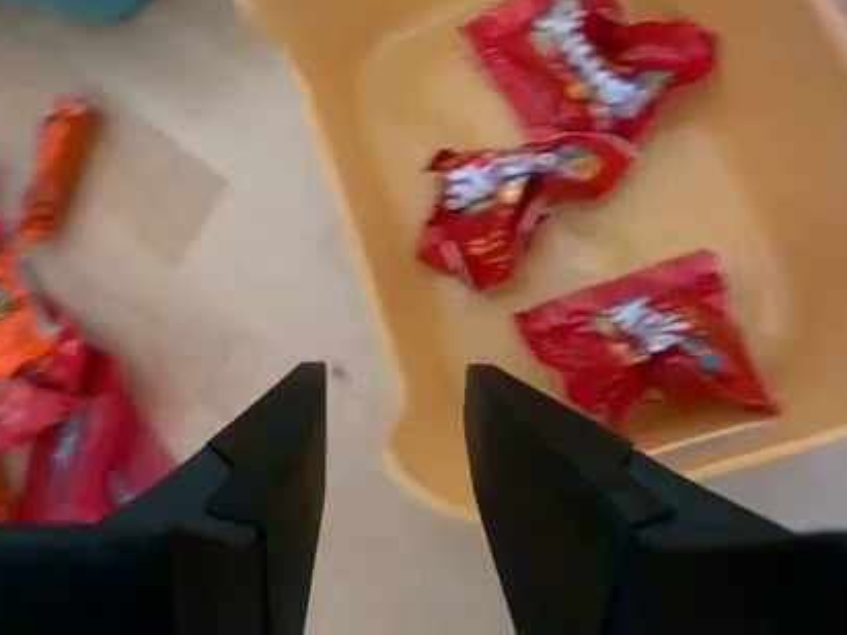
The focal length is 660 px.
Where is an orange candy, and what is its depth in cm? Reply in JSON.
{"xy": [75, 118], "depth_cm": 31.8}
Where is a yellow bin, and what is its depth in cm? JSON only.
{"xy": [782, 175], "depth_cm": 20.3}
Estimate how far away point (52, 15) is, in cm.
35.6
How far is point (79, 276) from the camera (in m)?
0.32
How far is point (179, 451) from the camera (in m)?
0.29
